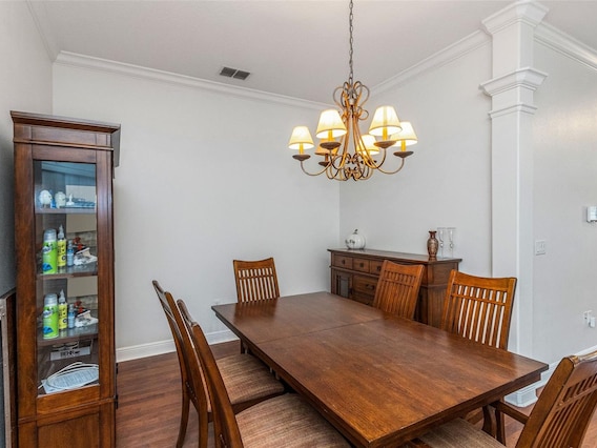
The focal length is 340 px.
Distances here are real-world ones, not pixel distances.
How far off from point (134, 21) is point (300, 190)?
7.90 ft

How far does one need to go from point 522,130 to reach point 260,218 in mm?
2636

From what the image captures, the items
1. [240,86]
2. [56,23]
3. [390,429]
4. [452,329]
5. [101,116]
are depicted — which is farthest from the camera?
[240,86]

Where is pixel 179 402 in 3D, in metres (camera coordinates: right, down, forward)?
(-0.90, 1.34, 2.51)

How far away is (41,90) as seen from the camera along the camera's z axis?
2.57 meters

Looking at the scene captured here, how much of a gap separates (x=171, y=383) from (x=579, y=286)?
368 cm

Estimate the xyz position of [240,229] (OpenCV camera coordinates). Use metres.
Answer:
(-0.67, 0.07, 3.83)

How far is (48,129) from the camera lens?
5.39 feet

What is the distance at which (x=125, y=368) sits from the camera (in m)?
3.07

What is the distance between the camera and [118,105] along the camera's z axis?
3220 millimetres

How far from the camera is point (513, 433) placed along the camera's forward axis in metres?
2.16

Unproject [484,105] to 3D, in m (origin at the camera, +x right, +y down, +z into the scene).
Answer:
(1.52, -0.97, 2.79)

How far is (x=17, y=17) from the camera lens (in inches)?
79.8

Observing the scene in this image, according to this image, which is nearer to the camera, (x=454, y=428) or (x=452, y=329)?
(x=454, y=428)

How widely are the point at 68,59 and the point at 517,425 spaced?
4576 mm

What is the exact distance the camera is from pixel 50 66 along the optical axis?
2.90 m

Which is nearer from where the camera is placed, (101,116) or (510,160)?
(510,160)

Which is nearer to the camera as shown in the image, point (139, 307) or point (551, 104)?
point (551, 104)

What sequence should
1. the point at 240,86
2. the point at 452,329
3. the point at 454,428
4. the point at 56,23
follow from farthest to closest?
the point at 240,86 → the point at 56,23 → the point at 452,329 → the point at 454,428

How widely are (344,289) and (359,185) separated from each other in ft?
4.30

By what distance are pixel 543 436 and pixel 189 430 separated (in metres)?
1.99

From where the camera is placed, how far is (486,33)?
8.90ft

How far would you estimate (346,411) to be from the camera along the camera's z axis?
44.4 inches
